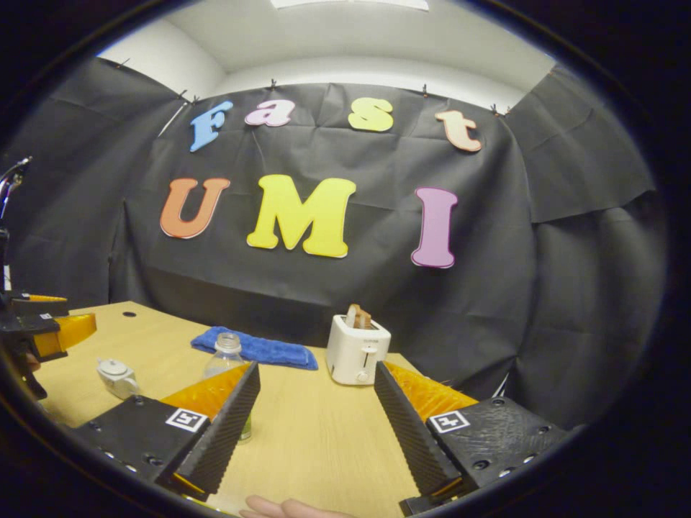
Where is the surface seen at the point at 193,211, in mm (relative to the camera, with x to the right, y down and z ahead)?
(-640, -239, 806)

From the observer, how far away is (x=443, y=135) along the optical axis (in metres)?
0.792

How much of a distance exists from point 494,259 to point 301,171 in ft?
2.579

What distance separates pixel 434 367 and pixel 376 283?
0.409 meters

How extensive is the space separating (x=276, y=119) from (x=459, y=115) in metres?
0.877

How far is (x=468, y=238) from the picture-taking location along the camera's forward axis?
71.0cm

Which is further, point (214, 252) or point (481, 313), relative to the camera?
point (214, 252)

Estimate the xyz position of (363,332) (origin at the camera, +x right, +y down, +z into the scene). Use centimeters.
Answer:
(4.5, 19.2, 50.7)

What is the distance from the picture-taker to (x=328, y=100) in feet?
2.793

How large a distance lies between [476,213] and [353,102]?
0.785m

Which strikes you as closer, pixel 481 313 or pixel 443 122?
pixel 481 313

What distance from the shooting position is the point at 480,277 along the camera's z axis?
69.1 cm

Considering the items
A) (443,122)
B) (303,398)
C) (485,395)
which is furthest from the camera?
(443,122)

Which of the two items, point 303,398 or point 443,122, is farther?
point 443,122

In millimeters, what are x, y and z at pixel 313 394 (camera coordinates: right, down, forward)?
(-64, 345, 431)

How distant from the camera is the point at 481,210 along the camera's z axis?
71.7 cm

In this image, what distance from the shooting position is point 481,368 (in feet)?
2.124

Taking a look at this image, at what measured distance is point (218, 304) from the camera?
745 mm

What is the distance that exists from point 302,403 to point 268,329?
1.331 ft

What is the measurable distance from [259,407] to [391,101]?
53.60 inches

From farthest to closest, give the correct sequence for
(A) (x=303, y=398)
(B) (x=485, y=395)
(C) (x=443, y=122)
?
1. (C) (x=443, y=122)
2. (B) (x=485, y=395)
3. (A) (x=303, y=398)

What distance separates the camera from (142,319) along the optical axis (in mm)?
563

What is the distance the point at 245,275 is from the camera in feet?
2.468
